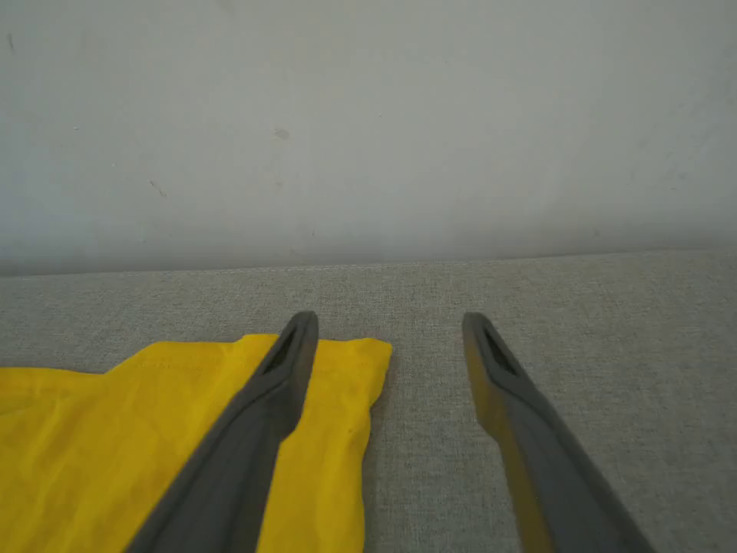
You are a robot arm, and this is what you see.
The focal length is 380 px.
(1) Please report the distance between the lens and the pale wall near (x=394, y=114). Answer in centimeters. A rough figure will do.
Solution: 27
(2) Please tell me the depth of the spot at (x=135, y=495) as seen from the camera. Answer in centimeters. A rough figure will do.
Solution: 16
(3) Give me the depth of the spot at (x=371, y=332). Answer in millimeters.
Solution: 202
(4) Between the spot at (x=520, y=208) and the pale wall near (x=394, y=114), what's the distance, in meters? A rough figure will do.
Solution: 0.14
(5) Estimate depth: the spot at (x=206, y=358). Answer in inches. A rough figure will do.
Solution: 8
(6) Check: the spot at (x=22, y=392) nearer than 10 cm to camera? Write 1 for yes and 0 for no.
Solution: 0
